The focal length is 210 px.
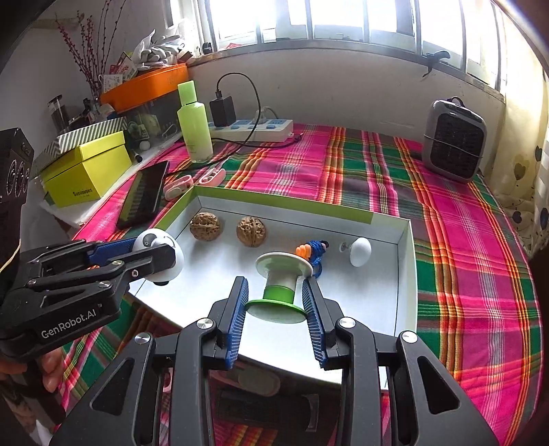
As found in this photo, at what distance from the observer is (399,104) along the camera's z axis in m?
0.387

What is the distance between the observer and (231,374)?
111mm

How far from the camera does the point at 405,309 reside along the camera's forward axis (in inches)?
5.04

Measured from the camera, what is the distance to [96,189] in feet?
1.063

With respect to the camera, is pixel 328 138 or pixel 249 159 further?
pixel 328 138

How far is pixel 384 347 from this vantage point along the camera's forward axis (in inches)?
2.54

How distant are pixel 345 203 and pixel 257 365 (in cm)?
19.7

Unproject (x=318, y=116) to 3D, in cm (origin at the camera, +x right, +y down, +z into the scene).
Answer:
(12.1, -30.1, 49.1)

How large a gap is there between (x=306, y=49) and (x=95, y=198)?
60.3cm

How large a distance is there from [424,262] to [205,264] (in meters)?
0.221

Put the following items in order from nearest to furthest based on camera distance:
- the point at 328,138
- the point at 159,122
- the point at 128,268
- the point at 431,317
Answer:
the point at 128,268 < the point at 431,317 < the point at 328,138 < the point at 159,122

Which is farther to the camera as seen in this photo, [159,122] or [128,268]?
[159,122]

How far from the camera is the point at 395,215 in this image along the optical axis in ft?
0.728

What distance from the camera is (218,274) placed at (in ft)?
0.619

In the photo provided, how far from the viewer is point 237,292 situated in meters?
0.101

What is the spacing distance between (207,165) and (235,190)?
0.530 ft

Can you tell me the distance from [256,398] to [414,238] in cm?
21.2

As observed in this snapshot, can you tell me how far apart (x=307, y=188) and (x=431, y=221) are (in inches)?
6.59

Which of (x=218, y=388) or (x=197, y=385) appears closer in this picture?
(x=197, y=385)

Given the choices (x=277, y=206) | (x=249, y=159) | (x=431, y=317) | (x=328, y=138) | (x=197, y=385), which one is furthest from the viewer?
(x=328, y=138)

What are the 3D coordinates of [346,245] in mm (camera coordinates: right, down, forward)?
(71, 14, 195)

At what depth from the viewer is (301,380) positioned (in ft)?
0.345

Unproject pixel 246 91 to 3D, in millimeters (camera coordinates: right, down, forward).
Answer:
(-74, -389, 496)
